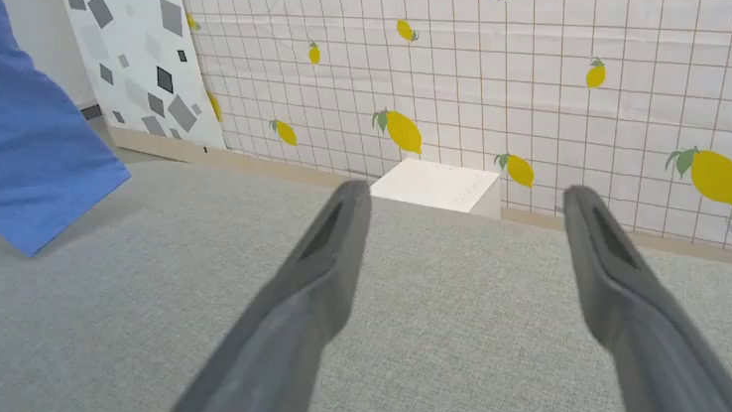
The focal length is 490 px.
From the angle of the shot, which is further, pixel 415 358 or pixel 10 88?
pixel 10 88

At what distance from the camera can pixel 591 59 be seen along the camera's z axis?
714 millimetres

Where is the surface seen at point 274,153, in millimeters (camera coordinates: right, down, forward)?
(-224, -132, 1269)

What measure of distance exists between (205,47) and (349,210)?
4.042 ft

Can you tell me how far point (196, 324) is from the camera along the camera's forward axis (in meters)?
0.34

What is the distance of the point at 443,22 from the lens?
0.83m

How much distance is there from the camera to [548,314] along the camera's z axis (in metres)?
0.29

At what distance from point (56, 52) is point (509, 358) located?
6.621 feet

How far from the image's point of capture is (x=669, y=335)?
0.07 meters

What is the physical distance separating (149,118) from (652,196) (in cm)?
133.9

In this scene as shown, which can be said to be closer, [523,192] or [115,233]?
[115,233]

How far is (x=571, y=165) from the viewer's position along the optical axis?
2.700ft

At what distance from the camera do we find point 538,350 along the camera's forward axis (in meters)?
0.27

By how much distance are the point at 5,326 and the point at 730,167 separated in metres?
0.86

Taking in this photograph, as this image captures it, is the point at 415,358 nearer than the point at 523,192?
Yes

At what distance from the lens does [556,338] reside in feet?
0.91

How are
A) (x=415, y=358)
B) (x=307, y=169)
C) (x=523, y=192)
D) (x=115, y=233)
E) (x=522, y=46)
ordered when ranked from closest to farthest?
1. (x=415, y=358)
2. (x=115, y=233)
3. (x=522, y=46)
4. (x=523, y=192)
5. (x=307, y=169)

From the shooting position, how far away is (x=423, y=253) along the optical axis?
1.213ft

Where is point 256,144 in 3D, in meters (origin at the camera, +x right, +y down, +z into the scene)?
(-0.272, -0.157, 1.289)

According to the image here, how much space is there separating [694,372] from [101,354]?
34.1cm

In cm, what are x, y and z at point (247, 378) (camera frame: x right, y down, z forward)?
(-1.6, 2.3, 7.3)

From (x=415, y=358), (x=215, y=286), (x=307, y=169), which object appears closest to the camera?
(x=415, y=358)

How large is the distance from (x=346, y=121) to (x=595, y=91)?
1.769ft
